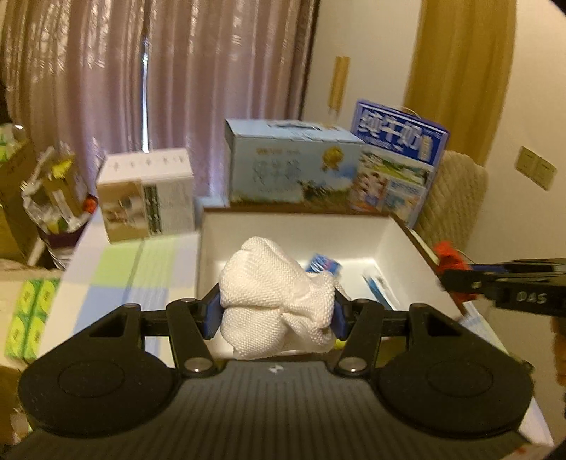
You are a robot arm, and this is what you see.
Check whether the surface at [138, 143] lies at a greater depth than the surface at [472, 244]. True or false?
True.
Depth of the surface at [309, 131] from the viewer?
Roughly 50.6 cm.
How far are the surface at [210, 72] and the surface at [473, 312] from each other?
Roughly 143.0 cm.
